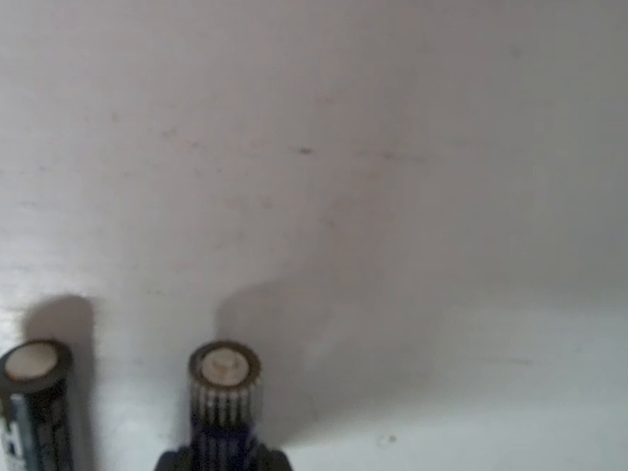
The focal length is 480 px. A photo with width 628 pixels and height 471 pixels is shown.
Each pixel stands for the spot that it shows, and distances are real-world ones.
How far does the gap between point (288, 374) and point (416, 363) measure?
2.5 centimetres

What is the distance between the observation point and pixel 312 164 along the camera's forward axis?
0.080 m

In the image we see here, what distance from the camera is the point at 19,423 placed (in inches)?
2.91

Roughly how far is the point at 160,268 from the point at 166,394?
27 millimetres

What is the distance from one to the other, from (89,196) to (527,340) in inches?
3.37

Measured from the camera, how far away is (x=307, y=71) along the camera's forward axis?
0.243ft

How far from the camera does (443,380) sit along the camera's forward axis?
0.342ft

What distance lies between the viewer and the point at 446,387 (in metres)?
0.105

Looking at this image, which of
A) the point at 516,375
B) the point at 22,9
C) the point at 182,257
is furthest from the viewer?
the point at 516,375

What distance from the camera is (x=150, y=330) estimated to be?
86 mm

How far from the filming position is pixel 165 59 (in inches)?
2.68

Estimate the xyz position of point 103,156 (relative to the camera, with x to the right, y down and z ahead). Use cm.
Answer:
(-3.4, -1.2, 7.2)

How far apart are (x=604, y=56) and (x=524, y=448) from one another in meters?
0.075

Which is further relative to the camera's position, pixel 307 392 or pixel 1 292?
pixel 307 392

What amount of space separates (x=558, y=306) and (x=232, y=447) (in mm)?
65

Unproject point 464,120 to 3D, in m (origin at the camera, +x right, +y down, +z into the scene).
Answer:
(0.023, -0.017, 0.083)

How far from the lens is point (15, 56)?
0.062 metres

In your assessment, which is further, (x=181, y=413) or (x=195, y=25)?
(x=181, y=413)

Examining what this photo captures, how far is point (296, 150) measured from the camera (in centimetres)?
7.9

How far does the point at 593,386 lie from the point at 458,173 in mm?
55

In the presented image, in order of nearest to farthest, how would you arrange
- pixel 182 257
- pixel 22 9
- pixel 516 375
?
1. pixel 22 9
2. pixel 182 257
3. pixel 516 375

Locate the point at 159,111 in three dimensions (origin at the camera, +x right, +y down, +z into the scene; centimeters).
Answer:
(-2.4, -1.8, 7.1)

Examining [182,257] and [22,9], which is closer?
[22,9]
